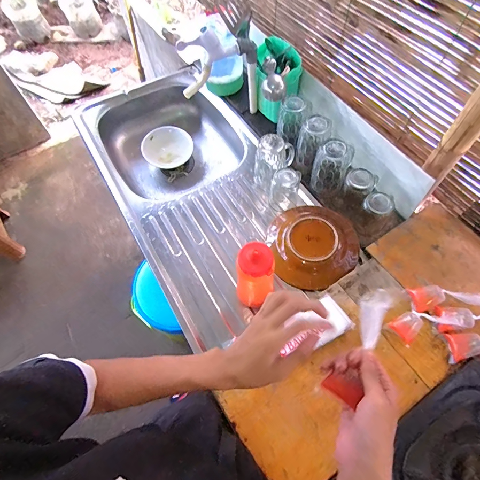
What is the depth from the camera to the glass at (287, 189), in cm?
79.1
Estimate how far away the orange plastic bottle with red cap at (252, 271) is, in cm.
60.9
